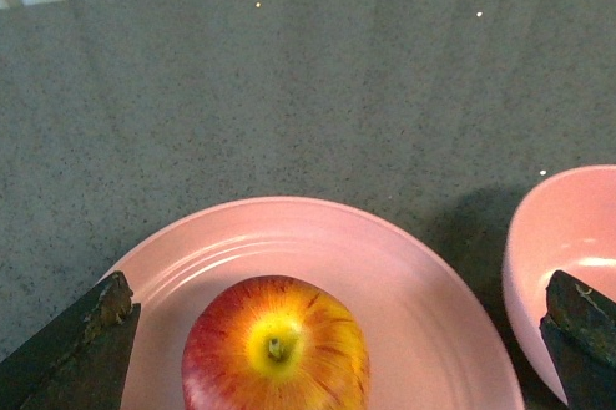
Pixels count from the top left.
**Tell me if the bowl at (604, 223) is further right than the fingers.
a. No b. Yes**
b

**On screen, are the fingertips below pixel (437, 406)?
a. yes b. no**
b

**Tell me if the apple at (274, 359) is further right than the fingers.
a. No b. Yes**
a

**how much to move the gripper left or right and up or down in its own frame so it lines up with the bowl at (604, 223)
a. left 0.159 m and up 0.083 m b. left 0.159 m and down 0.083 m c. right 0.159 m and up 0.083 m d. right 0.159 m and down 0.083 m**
d

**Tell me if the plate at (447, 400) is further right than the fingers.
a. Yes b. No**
a

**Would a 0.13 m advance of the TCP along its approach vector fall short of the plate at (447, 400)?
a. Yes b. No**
b

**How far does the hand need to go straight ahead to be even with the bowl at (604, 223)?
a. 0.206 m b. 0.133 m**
b

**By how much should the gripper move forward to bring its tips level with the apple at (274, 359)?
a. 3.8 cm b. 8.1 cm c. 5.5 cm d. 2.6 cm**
a

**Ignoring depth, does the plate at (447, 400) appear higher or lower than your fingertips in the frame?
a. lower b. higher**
a

